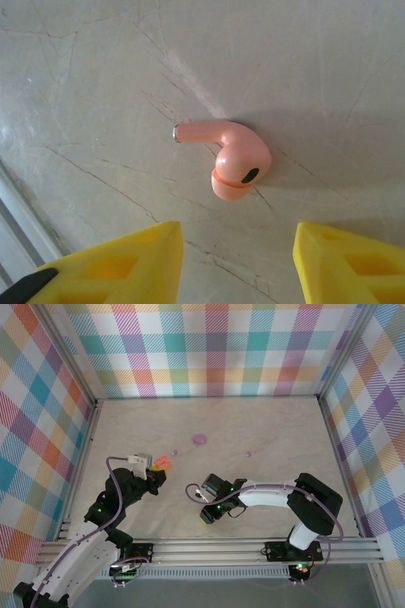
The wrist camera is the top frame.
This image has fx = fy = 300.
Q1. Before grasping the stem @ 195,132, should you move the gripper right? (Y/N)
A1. N

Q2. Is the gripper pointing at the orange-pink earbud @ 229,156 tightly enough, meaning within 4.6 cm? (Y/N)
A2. Y

